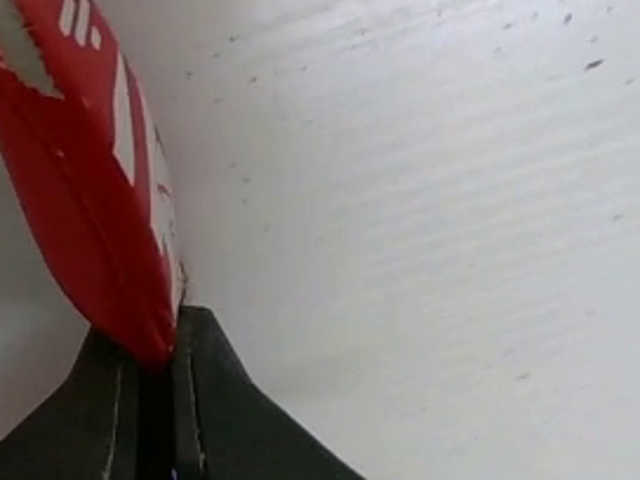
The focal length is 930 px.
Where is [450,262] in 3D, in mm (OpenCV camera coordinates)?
(21, 3, 156)

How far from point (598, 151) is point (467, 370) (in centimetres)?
4.8

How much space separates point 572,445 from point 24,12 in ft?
0.469

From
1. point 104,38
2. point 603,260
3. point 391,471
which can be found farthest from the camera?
point 391,471

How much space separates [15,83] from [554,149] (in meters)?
0.083

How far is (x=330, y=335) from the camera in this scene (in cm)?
16.1

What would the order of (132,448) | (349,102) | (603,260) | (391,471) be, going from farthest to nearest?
(391,471), (603,260), (349,102), (132,448)

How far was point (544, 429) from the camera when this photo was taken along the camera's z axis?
18.9cm

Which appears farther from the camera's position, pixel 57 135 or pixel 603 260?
pixel 603 260

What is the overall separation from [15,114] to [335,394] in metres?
0.091

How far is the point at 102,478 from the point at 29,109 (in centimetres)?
4.2

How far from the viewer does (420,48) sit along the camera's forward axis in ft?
0.423

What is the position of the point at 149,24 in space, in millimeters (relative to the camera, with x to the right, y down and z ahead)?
(-22, -28, 118)

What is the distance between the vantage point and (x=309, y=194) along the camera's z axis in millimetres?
141

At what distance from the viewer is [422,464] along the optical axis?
189mm

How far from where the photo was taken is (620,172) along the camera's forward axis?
151mm

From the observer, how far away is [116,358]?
11.4 centimetres

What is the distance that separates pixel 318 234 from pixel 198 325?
0.027 meters

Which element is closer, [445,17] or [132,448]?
[132,448]

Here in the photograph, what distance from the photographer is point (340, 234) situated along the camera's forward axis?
14.7cm

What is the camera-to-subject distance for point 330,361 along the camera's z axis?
0.543ft

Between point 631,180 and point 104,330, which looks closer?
point 104,330

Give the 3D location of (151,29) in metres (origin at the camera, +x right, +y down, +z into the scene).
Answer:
(-0.022, -0.028, 0.119)
